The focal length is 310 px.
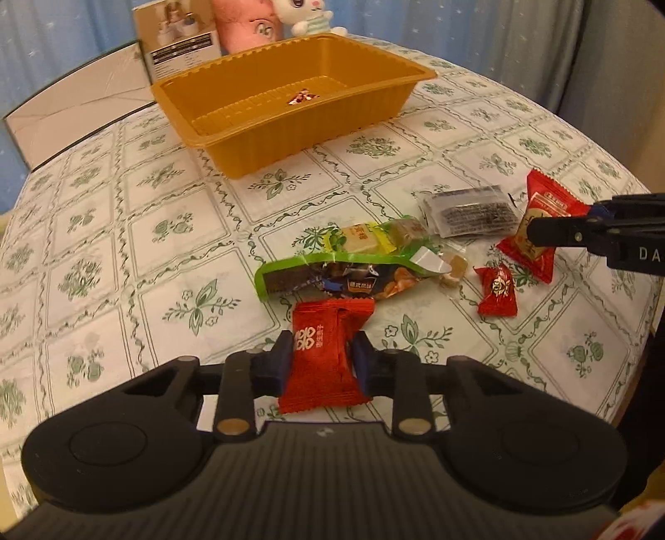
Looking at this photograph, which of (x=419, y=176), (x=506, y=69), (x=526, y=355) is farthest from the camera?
(x=506, y=69)

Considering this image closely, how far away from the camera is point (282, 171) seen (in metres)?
0.27

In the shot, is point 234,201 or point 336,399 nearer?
point 336,399

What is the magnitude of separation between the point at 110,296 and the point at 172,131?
0.24 meters

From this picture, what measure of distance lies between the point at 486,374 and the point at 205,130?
36.5cm

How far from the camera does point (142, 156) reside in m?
0.31

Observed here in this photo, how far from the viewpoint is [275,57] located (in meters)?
0.35

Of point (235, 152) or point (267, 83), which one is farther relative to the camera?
point (267, 83)

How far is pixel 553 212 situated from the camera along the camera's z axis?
0.16m

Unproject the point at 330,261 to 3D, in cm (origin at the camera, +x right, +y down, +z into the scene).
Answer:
(0.3, 0.0, 16.5)

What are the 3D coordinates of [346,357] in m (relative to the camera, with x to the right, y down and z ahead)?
(0.010, 0.044, 0.139)

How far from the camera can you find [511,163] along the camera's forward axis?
27.7 cm

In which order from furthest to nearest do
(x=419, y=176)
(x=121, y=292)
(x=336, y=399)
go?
1. (x=419, y=176)
2. (x=121, y=292)
3. (x=336, y=399)

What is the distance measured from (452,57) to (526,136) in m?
0.80

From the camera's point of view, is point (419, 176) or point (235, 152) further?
point (419, 176)

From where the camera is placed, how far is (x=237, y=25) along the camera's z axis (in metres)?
0.43

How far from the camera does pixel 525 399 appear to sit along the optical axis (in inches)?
2.41

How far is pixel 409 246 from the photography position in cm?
19.3

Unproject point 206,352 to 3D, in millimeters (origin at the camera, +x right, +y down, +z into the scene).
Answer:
(-71, 54, 171)

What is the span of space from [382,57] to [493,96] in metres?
0.21

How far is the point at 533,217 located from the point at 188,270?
0.24 metres

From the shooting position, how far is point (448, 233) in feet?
0.67

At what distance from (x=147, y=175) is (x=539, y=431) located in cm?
36.2
